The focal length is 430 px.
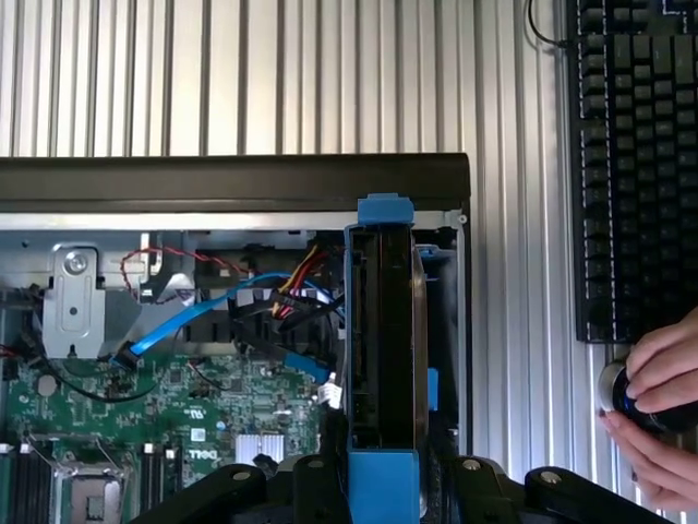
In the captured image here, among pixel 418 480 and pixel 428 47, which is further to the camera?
pixel 428 47

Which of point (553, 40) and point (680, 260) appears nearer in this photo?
point (680, 260)

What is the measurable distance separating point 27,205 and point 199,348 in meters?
0.19

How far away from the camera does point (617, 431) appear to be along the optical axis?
0.39 metres

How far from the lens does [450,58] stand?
1.435 ft

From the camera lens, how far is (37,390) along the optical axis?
0.41 metres

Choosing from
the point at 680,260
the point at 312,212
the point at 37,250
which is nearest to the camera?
the point at 312,212

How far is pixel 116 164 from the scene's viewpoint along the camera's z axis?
0.883 feet

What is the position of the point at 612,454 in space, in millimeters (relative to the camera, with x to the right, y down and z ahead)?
(257, 182, 413)

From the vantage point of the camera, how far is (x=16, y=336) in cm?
41.0

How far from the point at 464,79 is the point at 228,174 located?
291mm

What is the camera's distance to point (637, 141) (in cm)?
39.2

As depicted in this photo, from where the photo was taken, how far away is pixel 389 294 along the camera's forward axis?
13.3 centimetres

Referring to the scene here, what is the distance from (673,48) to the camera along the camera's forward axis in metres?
0.40

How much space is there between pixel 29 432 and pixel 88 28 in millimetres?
416

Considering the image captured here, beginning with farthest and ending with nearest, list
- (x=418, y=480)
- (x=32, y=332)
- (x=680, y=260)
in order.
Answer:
(x=32, y=332)
(x=680, y=260)
(x=418, y=480)

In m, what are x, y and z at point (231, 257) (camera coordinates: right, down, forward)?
(-0.089, -0.008, 0.328)

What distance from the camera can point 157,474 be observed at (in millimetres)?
395

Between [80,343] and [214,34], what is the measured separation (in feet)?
1.09

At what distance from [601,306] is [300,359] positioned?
0.30 m

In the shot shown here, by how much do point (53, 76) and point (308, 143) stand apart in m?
0.28

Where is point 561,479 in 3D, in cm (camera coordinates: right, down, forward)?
(4.8, 4.8, 9.5)

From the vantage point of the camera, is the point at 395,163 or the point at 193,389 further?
the point at 193,389
